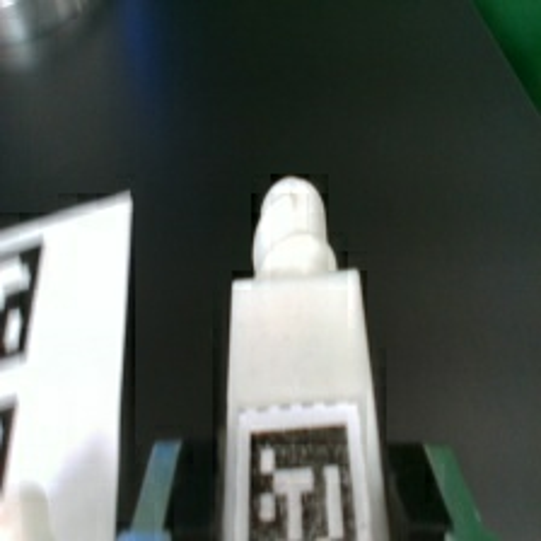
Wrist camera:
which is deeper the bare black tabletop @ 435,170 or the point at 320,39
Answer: Farther: the point at 320,39
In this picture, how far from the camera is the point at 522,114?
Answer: 22.3 centimetres.
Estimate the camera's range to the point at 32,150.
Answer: 24.4 centimetres or so.
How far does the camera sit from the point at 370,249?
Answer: It's roughly 19.6 centimetres from the lens.
